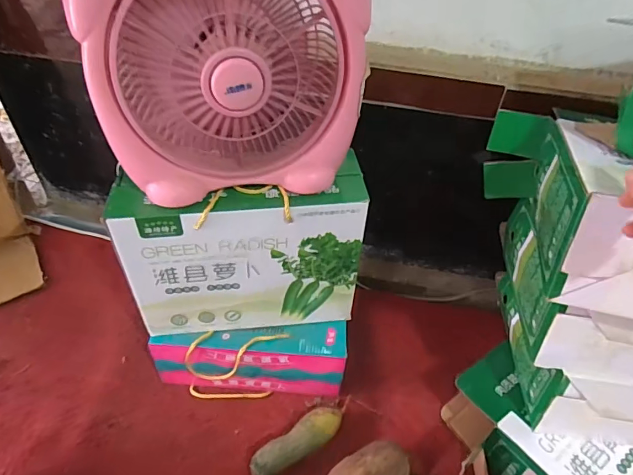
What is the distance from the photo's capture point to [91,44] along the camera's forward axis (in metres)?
0.456

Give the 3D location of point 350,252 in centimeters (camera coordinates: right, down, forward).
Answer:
(5.2, 2.3, 67.9)

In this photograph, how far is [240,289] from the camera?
0.702 metres

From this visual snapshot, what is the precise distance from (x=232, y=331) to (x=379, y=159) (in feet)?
1.510

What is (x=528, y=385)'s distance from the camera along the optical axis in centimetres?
69.1

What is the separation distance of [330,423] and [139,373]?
1.255 ft

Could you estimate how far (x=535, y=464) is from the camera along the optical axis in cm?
64.0

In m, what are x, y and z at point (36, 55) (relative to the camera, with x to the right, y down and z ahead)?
(-0.550, -0.357, 0.861)

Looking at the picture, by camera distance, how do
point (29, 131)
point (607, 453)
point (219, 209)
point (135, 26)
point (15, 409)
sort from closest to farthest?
point (135, 26) → point (219, 209) → point (607, 453) → point (15, 409) → point (29, 131)

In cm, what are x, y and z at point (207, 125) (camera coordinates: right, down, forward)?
(-13.3, -13.7, 53.5)

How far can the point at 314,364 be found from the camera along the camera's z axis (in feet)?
2.500

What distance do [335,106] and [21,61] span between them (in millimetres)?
734

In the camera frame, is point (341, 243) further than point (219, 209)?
Yes

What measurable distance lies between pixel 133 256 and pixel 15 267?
22.57 inches

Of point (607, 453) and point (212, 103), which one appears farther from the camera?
point (607, 453)

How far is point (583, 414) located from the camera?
2.323 ft

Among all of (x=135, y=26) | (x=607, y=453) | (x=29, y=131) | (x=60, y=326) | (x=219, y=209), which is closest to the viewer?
(x=135, y=26)

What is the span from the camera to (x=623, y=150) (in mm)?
526

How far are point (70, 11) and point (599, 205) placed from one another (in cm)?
56.3

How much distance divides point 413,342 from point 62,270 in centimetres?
81.5

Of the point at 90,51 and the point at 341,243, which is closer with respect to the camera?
the point at 90,51

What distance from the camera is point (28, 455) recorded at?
74.5cm

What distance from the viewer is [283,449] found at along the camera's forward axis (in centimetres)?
70.8
